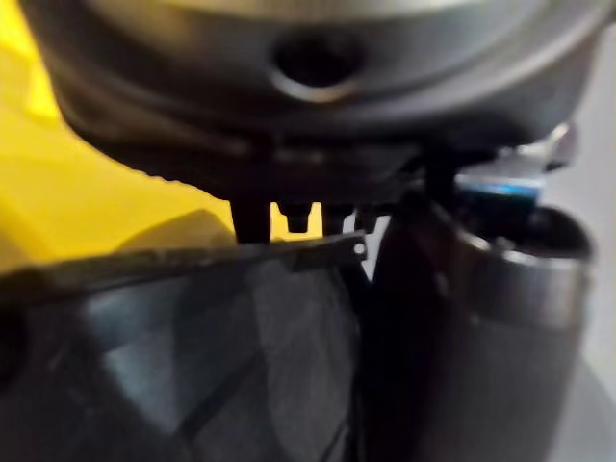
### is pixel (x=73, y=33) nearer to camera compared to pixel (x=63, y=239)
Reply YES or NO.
YES.

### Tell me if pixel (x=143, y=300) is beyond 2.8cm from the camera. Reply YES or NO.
YES.

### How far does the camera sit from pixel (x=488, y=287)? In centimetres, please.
4.3cm.

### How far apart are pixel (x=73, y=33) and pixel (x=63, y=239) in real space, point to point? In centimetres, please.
10.1cm.

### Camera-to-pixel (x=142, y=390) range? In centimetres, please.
4.3cm.

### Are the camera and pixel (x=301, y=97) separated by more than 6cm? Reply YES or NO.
NO.

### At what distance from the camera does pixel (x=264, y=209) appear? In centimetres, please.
10.3cm.

